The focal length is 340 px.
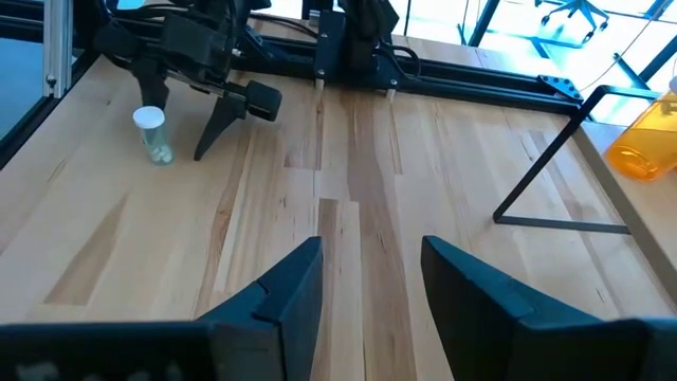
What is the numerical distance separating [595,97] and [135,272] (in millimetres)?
406

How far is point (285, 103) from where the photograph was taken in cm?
46.4

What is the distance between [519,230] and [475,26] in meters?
2.532

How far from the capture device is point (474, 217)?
1.285ft

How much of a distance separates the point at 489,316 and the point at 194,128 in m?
0.415

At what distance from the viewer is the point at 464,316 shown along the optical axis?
0.077 metres

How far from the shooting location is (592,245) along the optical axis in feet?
1.290

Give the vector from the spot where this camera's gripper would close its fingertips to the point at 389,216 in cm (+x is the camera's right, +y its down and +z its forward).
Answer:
(3.7, 0.8, 26.4)

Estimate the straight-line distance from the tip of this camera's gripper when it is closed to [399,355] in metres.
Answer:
0.214

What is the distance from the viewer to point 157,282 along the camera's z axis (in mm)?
290

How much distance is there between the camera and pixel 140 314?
27.3cm

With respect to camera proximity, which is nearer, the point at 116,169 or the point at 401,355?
the point at 401,355

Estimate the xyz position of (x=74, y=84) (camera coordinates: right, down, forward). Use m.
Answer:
(-0.343, -0.136, 0.427)

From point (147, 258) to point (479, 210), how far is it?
0.349m

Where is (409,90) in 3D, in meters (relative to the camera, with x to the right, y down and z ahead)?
(0.097, -0.155, 0.523)

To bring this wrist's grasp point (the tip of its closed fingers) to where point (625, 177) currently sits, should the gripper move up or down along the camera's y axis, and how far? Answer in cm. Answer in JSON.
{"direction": "up", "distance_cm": 2.9}

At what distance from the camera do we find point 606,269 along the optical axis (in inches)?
14.76

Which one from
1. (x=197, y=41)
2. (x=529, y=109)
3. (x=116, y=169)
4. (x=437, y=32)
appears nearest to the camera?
(x=197, y=41)

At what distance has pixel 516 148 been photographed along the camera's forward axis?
1.584 feet

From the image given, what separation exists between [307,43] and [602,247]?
19.30 inches

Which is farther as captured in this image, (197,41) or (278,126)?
(278,126)

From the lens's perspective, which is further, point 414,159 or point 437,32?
point 437,32

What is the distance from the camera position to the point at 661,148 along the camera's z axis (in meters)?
0.231

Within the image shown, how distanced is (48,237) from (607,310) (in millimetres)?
536

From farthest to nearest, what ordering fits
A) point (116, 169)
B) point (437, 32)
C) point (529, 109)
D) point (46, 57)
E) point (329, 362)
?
point (437, 32)
point (529, 109)
point (46, 57)
point (116, 169)
point (329, 362)

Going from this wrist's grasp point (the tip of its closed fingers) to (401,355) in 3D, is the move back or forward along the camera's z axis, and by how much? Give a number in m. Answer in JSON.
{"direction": "forward", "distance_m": 0.176}

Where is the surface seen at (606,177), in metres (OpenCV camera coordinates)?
(0.194, -0.011, 0.252)
